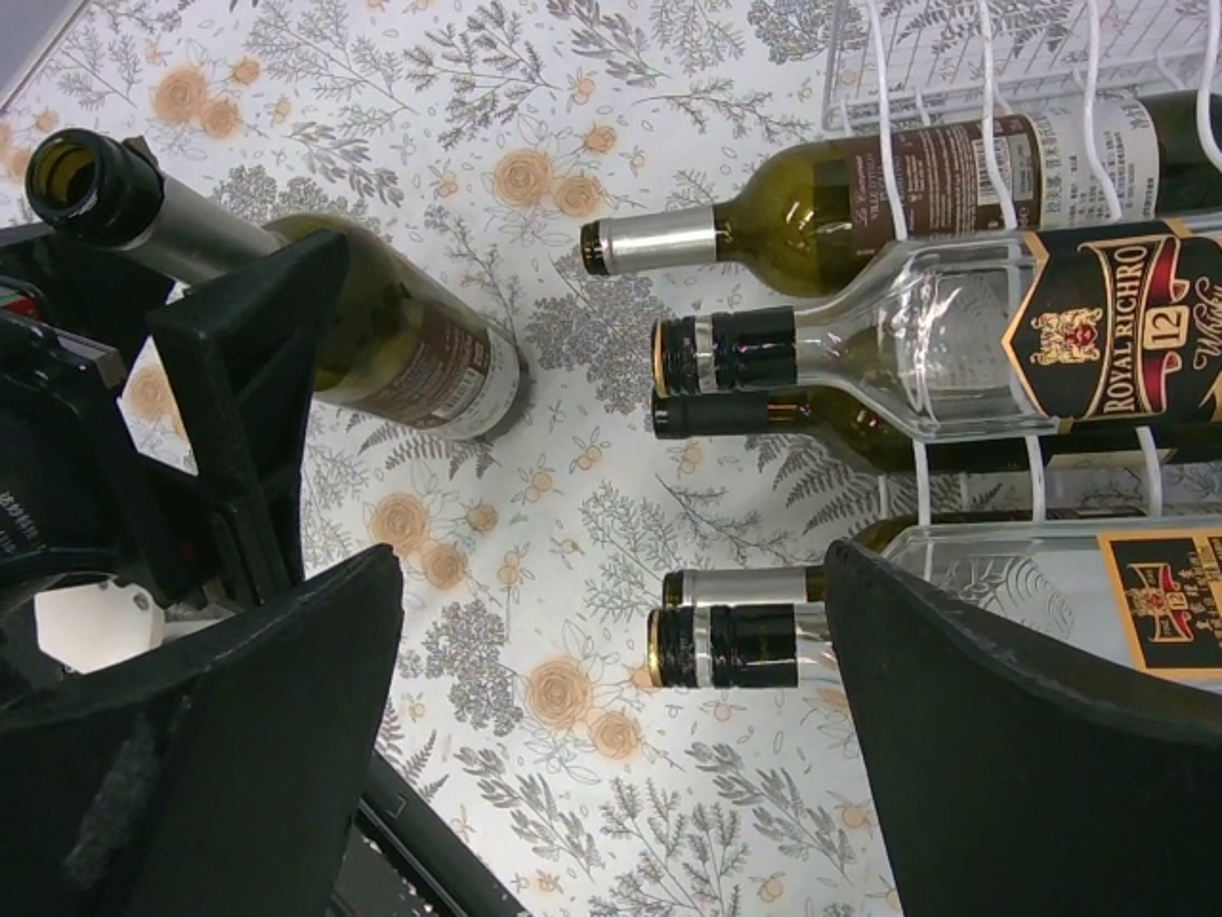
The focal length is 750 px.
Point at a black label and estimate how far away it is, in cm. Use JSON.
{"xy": [1114, 339], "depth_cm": 22.4}
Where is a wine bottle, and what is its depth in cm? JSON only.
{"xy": [808, 220], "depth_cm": 34.6}
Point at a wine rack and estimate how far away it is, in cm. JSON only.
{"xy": [909, 62], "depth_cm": 44.4}
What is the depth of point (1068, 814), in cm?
6.9
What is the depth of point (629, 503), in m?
0.45
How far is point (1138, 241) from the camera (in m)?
0.22
